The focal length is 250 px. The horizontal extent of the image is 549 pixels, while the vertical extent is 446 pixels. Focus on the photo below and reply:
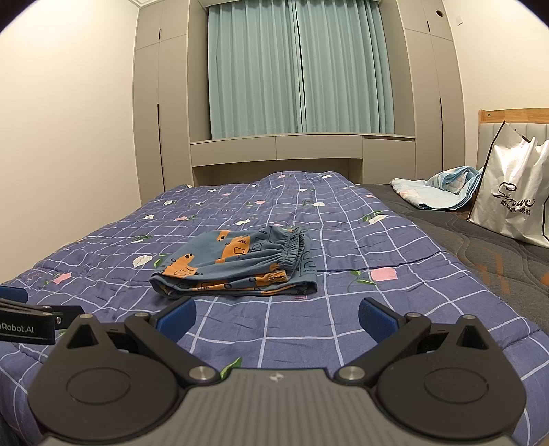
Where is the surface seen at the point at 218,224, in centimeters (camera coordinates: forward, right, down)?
(70.2, -16.4, -3.7)

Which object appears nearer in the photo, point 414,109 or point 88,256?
point 88,256

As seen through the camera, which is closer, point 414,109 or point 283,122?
point 414,109

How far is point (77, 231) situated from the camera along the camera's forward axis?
134.1 centimetres

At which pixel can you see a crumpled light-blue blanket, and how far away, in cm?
[442, 192], 97.2 cm

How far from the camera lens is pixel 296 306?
29.1 centimetres

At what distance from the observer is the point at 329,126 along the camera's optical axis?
2254 millimetres

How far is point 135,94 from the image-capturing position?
1.801 m

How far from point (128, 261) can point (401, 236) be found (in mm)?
557

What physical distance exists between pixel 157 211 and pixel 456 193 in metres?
1.358

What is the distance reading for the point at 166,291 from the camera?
335 mm

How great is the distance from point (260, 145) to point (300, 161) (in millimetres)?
348

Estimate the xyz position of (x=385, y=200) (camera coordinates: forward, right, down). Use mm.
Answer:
(1017, 466, -158)

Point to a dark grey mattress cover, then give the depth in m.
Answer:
(480, 247), 0.483 m

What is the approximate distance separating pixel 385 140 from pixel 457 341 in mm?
2121

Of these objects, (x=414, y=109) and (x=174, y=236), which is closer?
(x=174, y=236)

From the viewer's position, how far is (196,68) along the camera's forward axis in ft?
6.242

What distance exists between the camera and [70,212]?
50.36 inches

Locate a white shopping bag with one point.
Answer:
[511,198]

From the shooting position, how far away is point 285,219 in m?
0.644

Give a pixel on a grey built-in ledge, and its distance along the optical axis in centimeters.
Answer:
(275, 147), 192.2 centimeters
